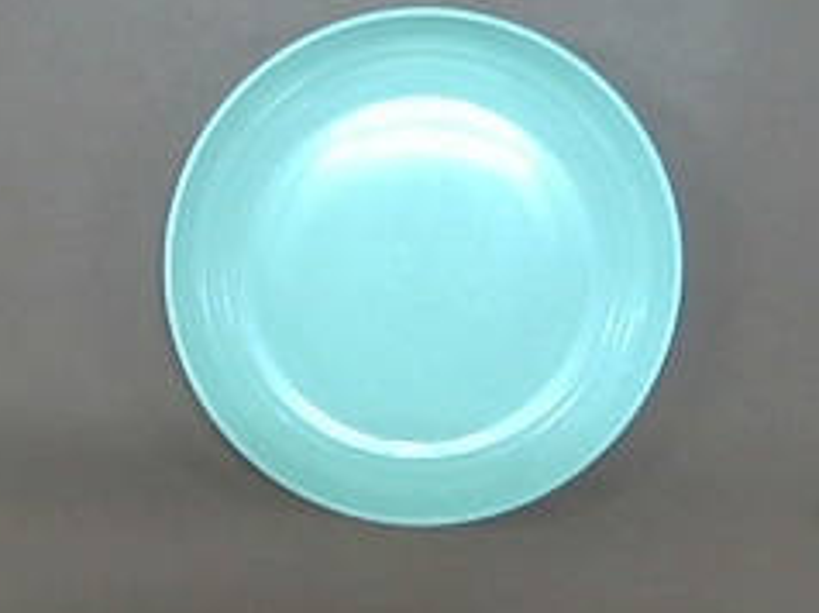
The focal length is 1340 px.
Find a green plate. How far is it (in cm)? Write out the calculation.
Position in the image: (424, 239)
Edge pixels: (423, 8), (423, 525)
Size in pixels = 525 − 8 = 517 px
Real size ≈ 19.8 cm
Depth = focal length × real size / size in pixels = 1340 × 19.8 / 517 = 51.3 cm
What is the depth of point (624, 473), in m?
0.544
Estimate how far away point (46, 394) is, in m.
0.541
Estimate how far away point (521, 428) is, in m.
0.532
